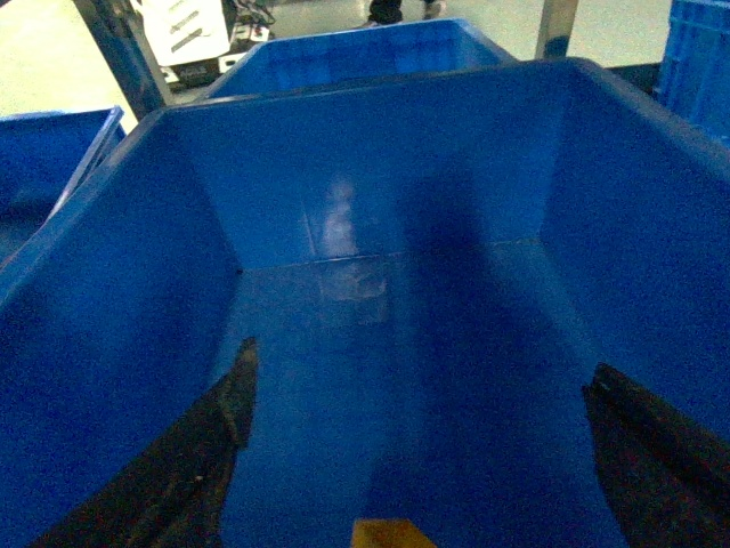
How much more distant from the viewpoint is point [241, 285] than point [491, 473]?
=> Roughly 16 cm
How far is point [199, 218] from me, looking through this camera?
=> Roughly 40 cm
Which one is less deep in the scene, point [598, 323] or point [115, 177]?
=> Point [115, 177]
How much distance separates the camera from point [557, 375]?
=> Roughly 34 cm
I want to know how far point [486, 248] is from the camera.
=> Roughly 45 cm
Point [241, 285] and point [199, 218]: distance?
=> Roughly 8 cm
